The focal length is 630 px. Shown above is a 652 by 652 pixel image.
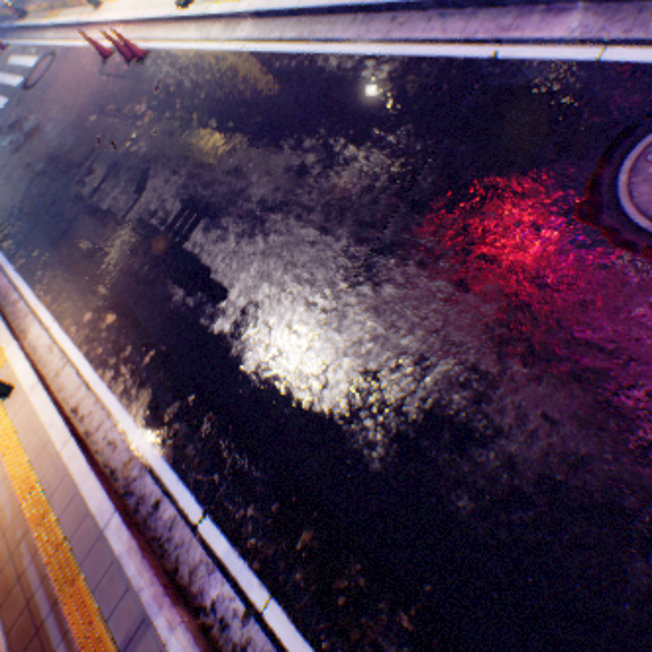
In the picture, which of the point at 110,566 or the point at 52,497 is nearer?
the point at 110,566

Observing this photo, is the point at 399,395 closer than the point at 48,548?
Yes

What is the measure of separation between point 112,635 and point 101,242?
18.0 feet

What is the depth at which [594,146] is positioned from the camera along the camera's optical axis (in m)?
5.05

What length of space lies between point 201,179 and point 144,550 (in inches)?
183

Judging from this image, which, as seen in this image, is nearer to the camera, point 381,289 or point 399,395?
point 399,395

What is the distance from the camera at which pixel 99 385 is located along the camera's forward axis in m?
7.56

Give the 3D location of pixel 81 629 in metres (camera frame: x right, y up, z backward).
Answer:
(-2.18, -2.59, -5.77)

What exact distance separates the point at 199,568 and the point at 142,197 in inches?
215

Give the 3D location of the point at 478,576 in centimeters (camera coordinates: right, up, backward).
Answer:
(88, -147, -435)

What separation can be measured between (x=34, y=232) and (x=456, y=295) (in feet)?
28.4

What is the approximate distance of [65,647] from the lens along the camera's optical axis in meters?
5.79

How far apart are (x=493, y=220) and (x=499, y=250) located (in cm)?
29

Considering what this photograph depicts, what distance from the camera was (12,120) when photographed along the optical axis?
15.1 metres

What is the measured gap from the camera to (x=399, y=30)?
705cm

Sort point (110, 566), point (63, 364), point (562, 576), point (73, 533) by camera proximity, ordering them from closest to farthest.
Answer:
point (562, 576) < point (110, 566) < point (73, 533) < point (63, 364)

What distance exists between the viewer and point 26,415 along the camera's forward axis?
309 inches

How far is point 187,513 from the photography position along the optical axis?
19.4ft

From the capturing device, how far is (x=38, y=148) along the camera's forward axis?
1287 centimetres

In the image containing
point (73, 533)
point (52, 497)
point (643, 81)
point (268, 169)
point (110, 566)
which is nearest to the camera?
point (643, 81)

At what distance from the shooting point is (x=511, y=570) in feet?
14.0

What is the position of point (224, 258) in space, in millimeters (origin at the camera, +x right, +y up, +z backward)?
(-1201, 817, -7174)

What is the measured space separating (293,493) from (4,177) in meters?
11.7
